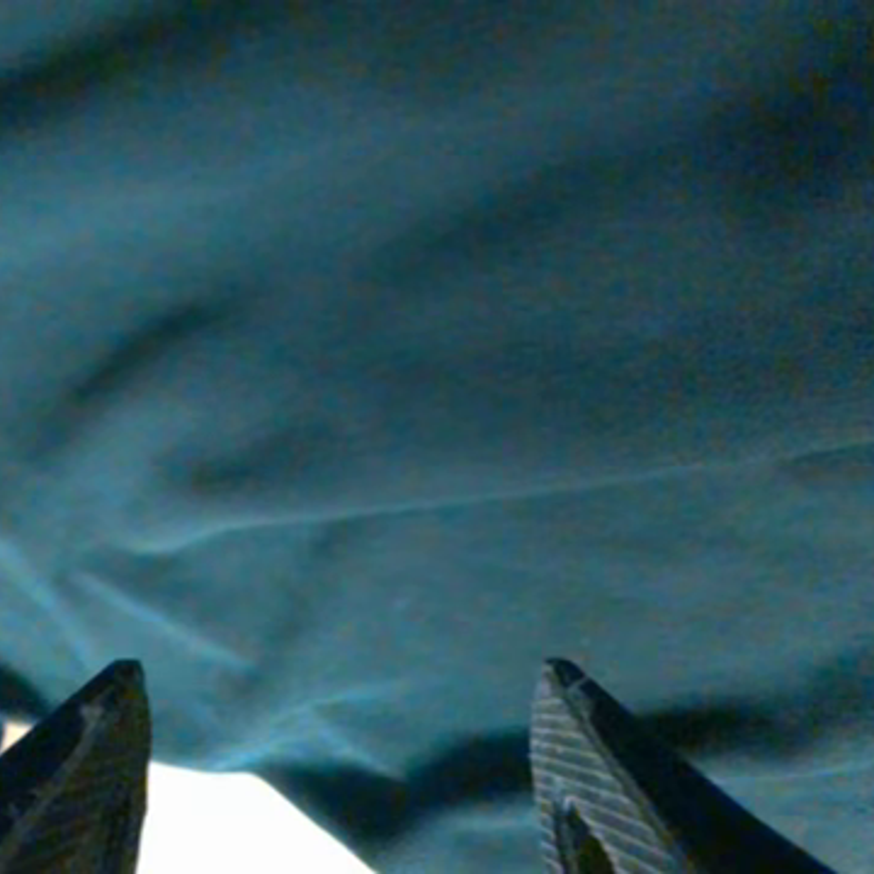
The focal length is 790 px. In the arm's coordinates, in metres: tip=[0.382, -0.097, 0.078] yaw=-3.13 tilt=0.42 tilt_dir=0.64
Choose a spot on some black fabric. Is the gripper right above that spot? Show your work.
Black fabric: at (328, 353)
Going straight down, the gripper lands at: (489, 350)
Offset right in the image ~ -0.035 m
Offset up in the image ~ -0.009 m
Image right, in the arm's axes = (cos(yaw), sin(yaw)) = (cos(-3.13), sin(-3.13)) = (-1.000, -0.012)
Image up, in the arm's axes = (-sin(yaw), cos(yaw)) = (0.012, -1.000)
Move = offset right * image right + offset up * image up = -0.035 * (-1.000, -0.012) + (-0.009) * (0.012, -1.000) = (0.035, 0.009) m
Target = tip + move = (0.382, -0.097) + (0.035, 0.009) = (0.417, -0.088) m
Distance to move = sqrt(0.035**2 + 0.009**2) = 0.036 m
Lined up (within 0.02 m)? 0.036 >= 0.02, so no
